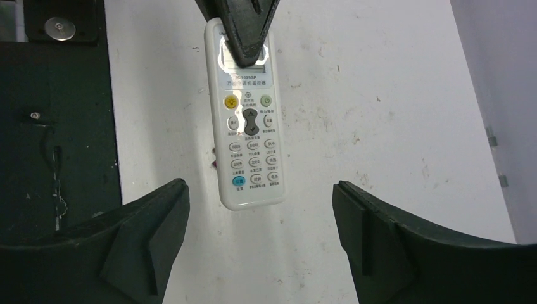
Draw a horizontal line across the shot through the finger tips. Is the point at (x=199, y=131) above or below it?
Above
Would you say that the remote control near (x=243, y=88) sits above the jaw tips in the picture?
Yes
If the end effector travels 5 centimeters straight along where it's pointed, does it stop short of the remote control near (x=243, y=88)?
Yes
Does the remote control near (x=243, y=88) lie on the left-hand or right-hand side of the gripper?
Left
